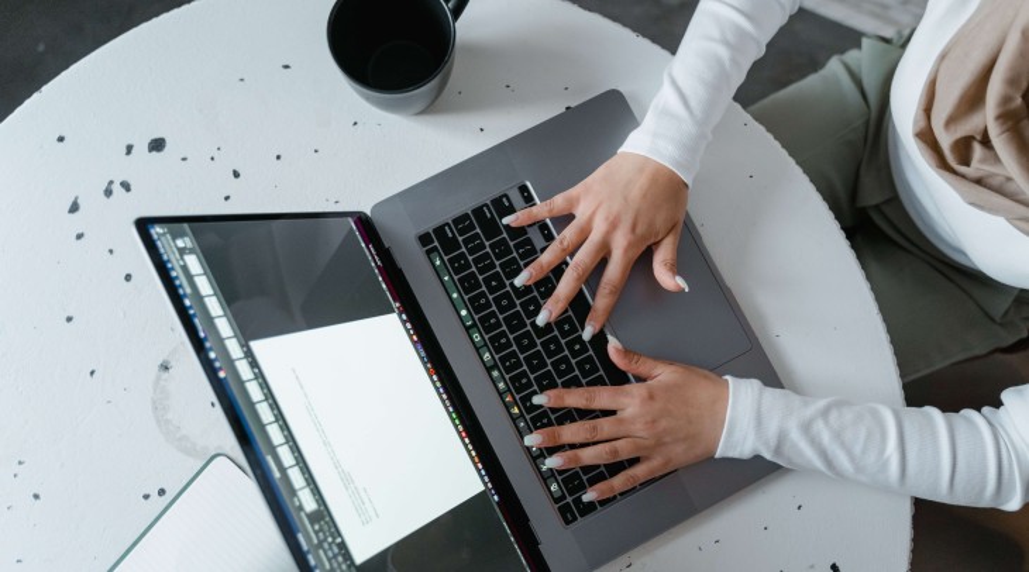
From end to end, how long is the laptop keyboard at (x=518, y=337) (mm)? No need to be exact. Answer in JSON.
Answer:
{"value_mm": 255}
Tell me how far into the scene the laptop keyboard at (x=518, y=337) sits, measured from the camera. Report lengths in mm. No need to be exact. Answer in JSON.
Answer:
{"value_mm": 793}
